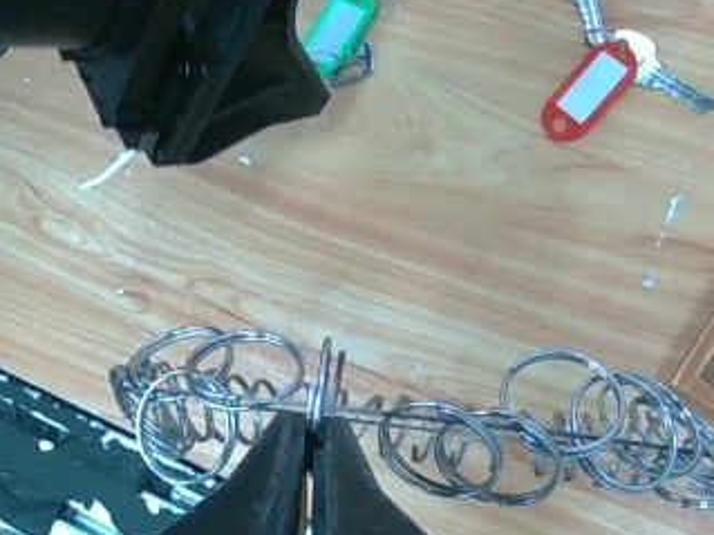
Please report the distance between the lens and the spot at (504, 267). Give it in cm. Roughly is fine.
approximately 37cm
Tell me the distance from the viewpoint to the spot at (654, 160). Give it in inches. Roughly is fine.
approximately 14in
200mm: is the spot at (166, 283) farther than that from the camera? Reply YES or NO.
YES
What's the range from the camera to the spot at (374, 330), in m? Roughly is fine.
approximately 0.38m
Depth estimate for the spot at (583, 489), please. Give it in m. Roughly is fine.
approximately 0.35m
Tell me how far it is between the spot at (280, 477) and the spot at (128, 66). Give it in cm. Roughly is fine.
approximately 19cm
